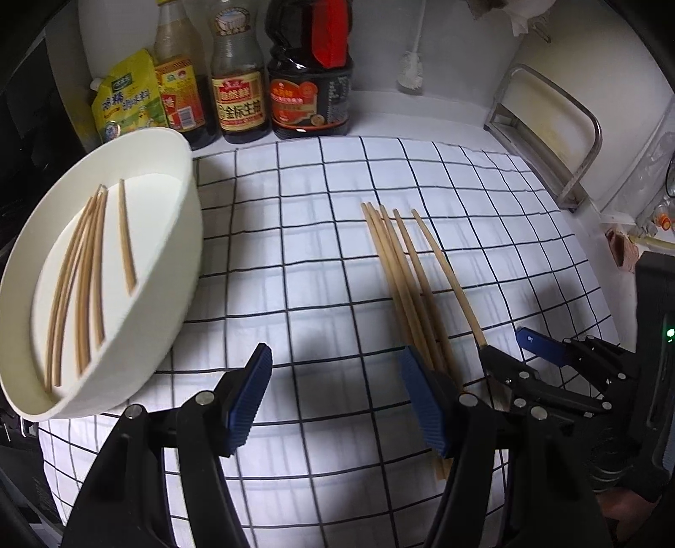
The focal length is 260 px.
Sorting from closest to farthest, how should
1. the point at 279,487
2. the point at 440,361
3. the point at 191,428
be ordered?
the point at 191,428 < the point at 279,487 < the point at 440,361

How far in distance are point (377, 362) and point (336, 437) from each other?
0.190ft

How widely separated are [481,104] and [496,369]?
17.89 inches

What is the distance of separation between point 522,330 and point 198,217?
10.77 inches

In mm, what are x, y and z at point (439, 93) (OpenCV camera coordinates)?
(171, -314, 318)

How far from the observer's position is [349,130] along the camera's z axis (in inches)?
12.10

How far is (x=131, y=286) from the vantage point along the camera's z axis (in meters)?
0.156

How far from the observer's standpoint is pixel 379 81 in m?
0.297

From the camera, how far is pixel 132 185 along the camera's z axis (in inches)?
8.32

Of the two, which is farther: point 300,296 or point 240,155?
point 240,155

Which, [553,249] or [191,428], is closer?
[191,428]

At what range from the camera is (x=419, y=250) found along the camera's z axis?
21.6cm

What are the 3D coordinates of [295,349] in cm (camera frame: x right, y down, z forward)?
(-2.8, 4.5, 17.1)

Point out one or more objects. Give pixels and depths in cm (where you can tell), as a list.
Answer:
- white oval tray (177, 270): 13.2 cm
- yellow pouch (126, 97)
- white brush (411, 72): 27.2 cm
- metal rack (549, 139)
- checked cloth (304, 253): 20.6 cm

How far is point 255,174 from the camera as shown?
24.3 centimetres

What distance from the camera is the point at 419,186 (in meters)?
0.248

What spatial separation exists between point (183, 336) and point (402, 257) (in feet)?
0.602

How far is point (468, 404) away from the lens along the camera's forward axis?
0.230ft
